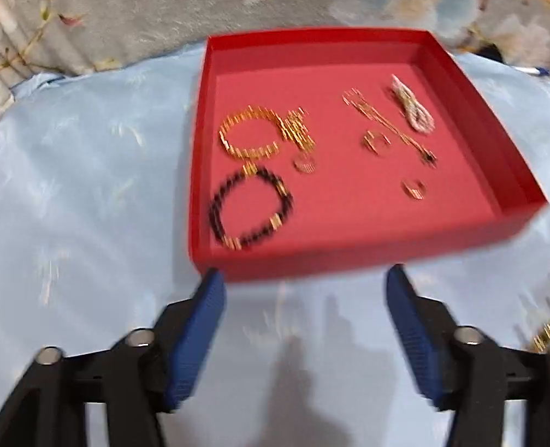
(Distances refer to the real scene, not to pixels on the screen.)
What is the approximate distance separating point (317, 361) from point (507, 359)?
131 millimetres

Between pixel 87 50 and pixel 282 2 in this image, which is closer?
pixel 282 2

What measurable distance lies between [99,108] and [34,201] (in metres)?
0.130

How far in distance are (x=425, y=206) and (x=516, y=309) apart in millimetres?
109

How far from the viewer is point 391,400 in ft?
0.543

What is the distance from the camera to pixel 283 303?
0.681 ft

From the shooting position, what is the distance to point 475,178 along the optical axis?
25.4cm

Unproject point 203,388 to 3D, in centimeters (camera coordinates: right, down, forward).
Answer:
(-4.2, 9.5, 17.3)

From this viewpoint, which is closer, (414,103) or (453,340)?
(453,340)

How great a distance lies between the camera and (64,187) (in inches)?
10.19

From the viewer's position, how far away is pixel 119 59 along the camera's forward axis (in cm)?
39.2

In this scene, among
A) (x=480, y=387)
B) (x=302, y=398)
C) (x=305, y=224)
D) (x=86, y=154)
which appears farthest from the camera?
(x=86, y=154)

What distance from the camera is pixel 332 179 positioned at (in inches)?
10.20

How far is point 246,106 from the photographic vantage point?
0.307m

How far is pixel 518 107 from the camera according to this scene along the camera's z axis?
1.006 ft

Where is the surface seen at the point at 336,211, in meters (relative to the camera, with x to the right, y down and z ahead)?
(0.045, -0.009, 0.244)

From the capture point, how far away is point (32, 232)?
0.233 meters

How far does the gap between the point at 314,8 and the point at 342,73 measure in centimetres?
11.2

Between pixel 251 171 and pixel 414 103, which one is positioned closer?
pixel 251 171

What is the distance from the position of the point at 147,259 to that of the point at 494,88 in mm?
414

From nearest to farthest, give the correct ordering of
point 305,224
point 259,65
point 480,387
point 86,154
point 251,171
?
point 480,387 → point 305,224 → point 251,171 → point 86,154 → point 259,65

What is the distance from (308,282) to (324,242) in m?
0.049

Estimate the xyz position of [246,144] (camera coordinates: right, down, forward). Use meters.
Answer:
(-0.025, -0.067, 0.280)
